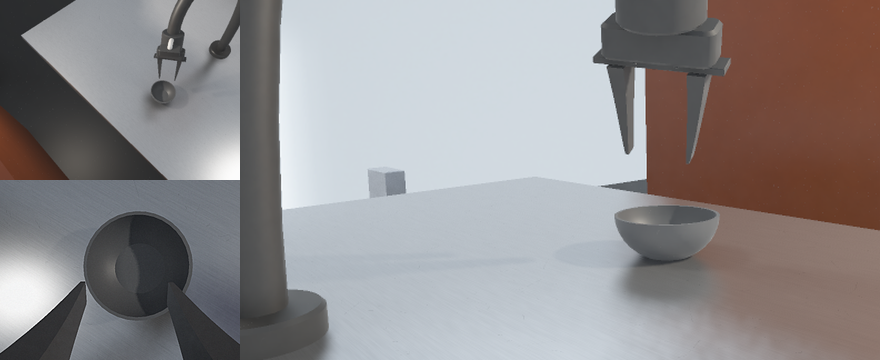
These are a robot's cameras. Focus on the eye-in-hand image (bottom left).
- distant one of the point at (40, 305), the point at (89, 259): The point at (40, 305).
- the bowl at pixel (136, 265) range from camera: 246 mm.
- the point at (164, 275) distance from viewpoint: 239 mm.
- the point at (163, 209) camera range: 249 mm.
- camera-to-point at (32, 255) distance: 270 mm.
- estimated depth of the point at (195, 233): 242 mm.
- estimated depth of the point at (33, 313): 266 mm.
